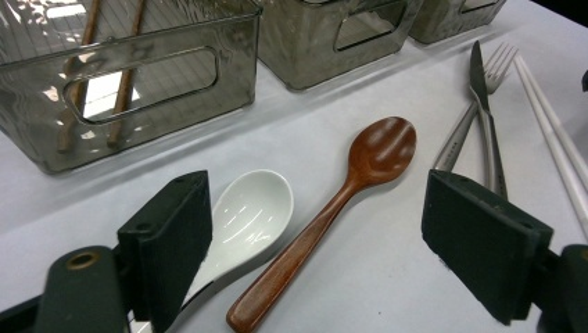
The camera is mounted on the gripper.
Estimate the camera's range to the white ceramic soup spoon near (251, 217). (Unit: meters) Depth: 0.171 m.
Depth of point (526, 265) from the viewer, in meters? 0.064 m or so.
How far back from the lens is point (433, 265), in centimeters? Roughly 18.2 cm from the viewpoint.
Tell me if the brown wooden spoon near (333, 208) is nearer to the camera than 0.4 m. yes
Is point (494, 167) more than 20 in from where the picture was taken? no
